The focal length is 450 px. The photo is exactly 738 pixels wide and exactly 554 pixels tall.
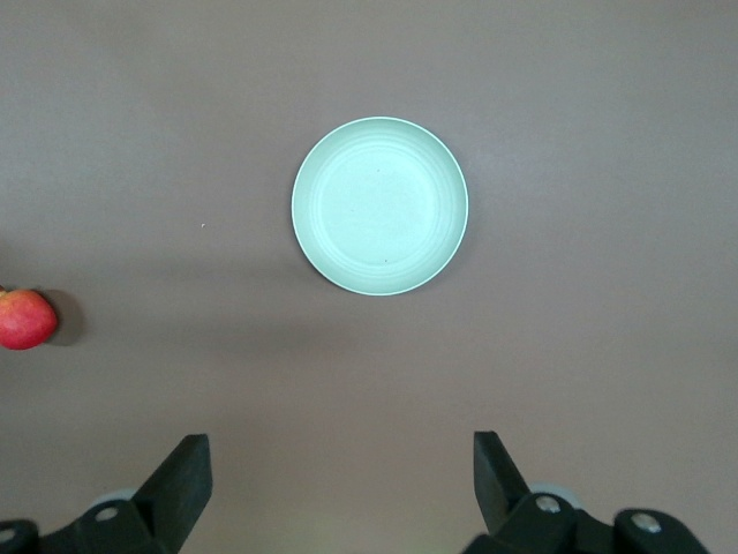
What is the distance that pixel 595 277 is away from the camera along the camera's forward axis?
0.603 metres

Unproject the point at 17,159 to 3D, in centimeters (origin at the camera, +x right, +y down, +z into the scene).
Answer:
(-47.1, -15.8, 58.8)

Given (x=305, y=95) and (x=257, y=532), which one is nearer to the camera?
(x=305, y=95)

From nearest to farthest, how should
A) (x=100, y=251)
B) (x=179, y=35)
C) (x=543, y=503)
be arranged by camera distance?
(x=543, y=503)
(x=179, y=35)
(x=100, y=251)

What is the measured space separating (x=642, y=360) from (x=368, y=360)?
384 mm

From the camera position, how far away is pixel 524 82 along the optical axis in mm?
565

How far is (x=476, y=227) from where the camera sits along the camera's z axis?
594 mm

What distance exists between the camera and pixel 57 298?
0.617 meters

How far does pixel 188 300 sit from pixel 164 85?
0.928 ft

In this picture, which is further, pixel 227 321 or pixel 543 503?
pixel 227 321

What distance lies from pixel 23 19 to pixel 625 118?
775 mm

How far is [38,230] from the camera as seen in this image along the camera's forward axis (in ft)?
1.976

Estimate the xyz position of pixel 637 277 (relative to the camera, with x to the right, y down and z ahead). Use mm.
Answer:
(360, -2, 602)

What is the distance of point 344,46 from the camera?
56.1cm

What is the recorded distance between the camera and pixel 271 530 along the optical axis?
66.9 centimetres

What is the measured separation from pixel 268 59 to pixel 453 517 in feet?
2.270

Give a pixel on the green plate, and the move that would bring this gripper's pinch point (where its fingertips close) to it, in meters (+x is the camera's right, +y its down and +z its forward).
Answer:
[379,206], offset (0.021, -0.155, 0.424)

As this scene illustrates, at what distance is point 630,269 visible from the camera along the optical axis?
600 mm
